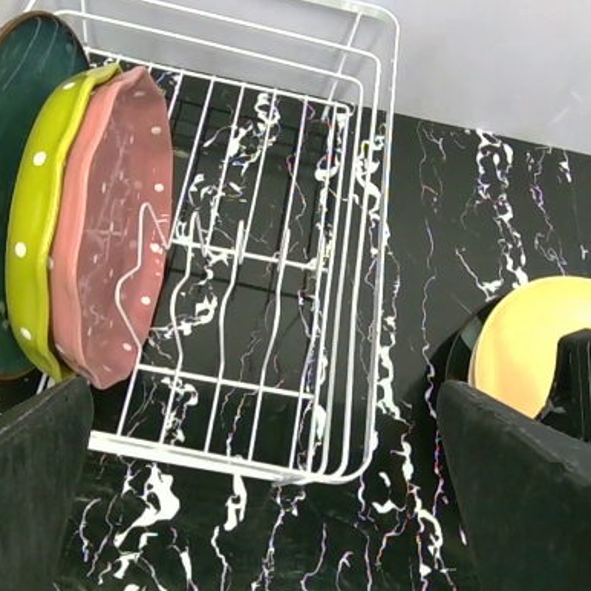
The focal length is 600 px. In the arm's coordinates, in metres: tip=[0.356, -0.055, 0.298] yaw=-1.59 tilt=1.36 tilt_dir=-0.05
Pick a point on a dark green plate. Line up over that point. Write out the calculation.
Dark green plate: at (34, 54)
Going straight down, the gripper lands at: (198, 547)
Offset right in the picture ≈ -0.116 m
Offset up in the picture ≈ 0.221 m
Picture right, in the arm's axes = (cos(yaw), sin(yaw)) = (cos(-1.59), sin(-1.59)) = (-0.019, -1.000)
Picture up, in the arm's axes = (-sin(yaw), cos(yaw)) = (1.000, -0.019)
Move = offset right · picture right + offset up · picture up = -0.116 · (-0.019, -1.000) + 0.221 · (1.000, -0.019) = (0.223, 0.112) m
Goal = tip + move = (0.356, -0.055) + (0.223, 0.112) = (0.579, 0.057) m
Distance to move = √(0.223² + 0.112²) = 0.250 m
Lined up before moving (within 0.02 m)? 0.250 ≥ 0.02, so no
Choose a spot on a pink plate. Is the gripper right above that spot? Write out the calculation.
Pink plate: at (109, 245)
Going straight down, the gripper lands at: (198, 547)
Offset right in the picture ≈ -0.070 m
Offset up in the picture ≈ 0.147 m
Picture right, in the arm's axes = (cos(yaw), sin(yaw)) = (cos(-1.59), sin(-1.59)) = (-0.019, -1.000)
Picture up, in the arm's axes = (-sin(yaw), cos(yaw)) = (1.000, -0.019)
Move = offset right · picture right + offset up · picture up = -0.070 · (-0.019, -1.000) + 0.147 · (1.000, -0.019) = (0.148, 0.067) m
Goal = tip + move = (0.356, -0.055) + (0.148, 0.067) = (0.504, 0.012) m
Distance to move = √(0.148² + 0.067²) = 0.162 m
Lined up (within 0.02 m)? 0.162 ≥ 0.02, so no
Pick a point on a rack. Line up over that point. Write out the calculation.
Rack: at (254, 380)
Going straight down, the gripper lands at: (198, 547)
Offset right in the picture ≈ 0.035 m
Offset up in the picture ≈ 0.123 m
Picture right, in the arm's axes = (cos(yaw), sin(yaw)) = (cos(-1.59), sin(-1.59)) = (-0.019, -1.000)
Picture up, in the arm's axes = (-sin(yaw), cos(yaw)) = (1.000, -0.019)
Move = offset right · picture right + offset up · picture up = 0.035 · (-0.019, -1.000) + 0.123 · (1.000, -0.019) = (0.122, -0.037) m
Goal = tip + move = (0.356, -0.055) + (0.122, -0.037) = (0.478, -0.092) m
Distance to move = √(0.122² + (-0.037)²) = 0.127 m
Lined up before moving (within 0.02 m)? 0.127 ≥ 0.02, so no
